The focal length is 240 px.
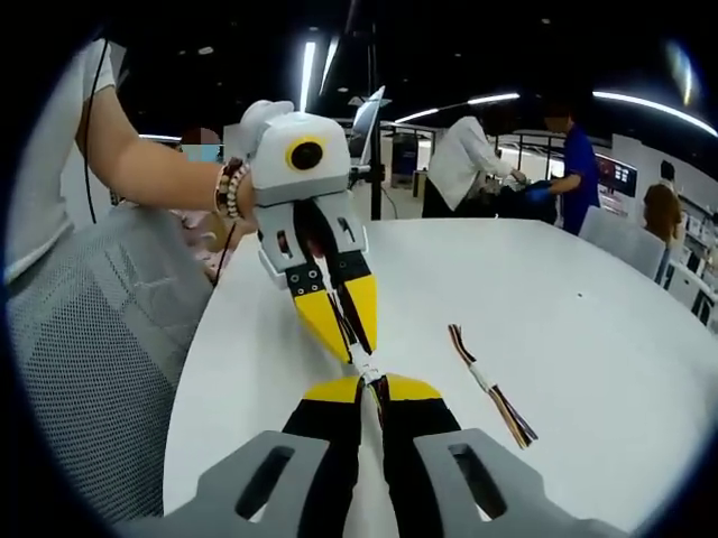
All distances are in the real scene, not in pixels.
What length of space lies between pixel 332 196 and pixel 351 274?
0.246ft

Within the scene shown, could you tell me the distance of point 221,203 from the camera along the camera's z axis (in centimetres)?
20.3

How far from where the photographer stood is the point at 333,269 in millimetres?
164

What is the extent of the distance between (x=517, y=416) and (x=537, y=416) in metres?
0.02

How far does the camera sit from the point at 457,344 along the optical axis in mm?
225

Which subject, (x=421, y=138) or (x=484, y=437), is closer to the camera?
(x=484, y=437)

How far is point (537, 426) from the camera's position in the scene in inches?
4.94

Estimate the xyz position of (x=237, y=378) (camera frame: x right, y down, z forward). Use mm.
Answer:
(-118, 96, 178)

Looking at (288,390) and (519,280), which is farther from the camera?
(519,280)

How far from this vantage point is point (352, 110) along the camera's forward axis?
478.8cm

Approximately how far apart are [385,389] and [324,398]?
0.03 m

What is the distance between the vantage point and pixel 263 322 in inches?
9.99

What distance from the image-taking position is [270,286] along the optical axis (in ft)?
1.07

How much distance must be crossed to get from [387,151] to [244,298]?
592.2 centimetres

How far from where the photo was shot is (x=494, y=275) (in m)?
0.37

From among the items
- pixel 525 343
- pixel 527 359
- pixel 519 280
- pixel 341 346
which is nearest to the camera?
pixel 341 346

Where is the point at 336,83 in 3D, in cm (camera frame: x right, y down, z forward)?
(-62.3, -377.5, 359.9)
